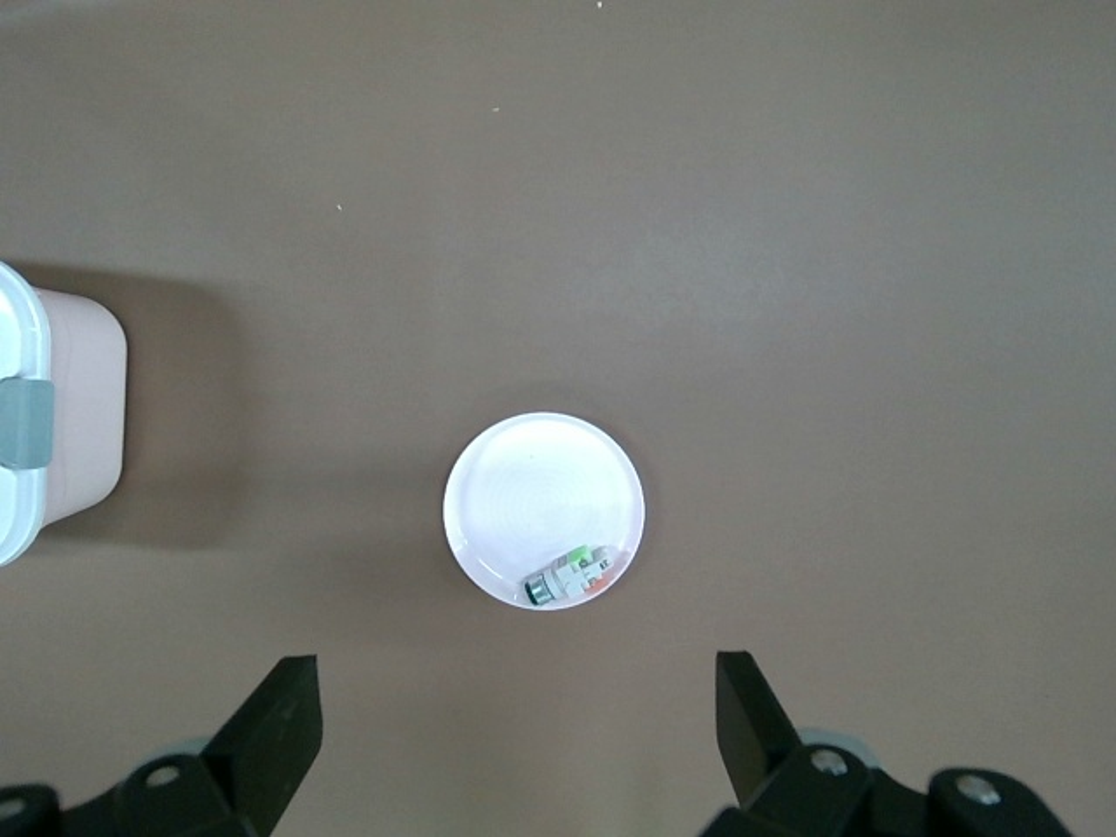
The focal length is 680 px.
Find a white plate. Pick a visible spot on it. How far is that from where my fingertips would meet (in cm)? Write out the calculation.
Where the fingertips would meet: at (517, 666), depth ≈ 16.4 cm
White plate: at (525, 489), depth ≈ 63.1 cm
Ahead = object depth − fingertip depth = 63.1 − 16.4 = 46.7 cm
Right of the fingertips ≈ -2.3 cm
Down from the fingertips ≈ 0.3 cm
Straight-line distance = √(ahead² + right² + down²) = √(46.7² + (-2.3)² + 0.3²) = 46.8 cm
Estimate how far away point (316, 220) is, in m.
0.61
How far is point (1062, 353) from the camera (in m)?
0.61
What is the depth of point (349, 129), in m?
0.61
